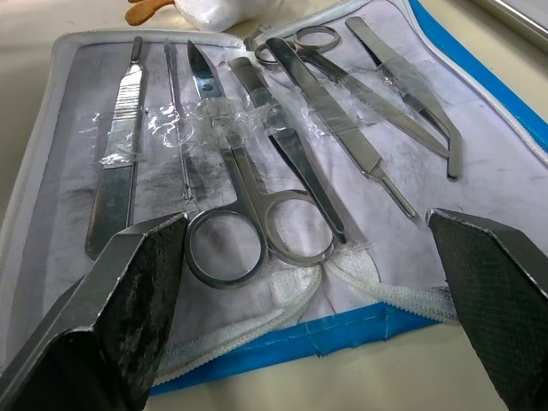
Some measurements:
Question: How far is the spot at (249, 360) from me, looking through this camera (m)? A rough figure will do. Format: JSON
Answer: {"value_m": 0.09}

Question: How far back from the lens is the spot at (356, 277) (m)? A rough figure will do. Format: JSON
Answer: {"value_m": 0.09}

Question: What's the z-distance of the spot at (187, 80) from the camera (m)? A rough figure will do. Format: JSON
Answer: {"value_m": 0.15}

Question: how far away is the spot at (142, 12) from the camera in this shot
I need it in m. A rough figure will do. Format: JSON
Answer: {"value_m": 0.20}

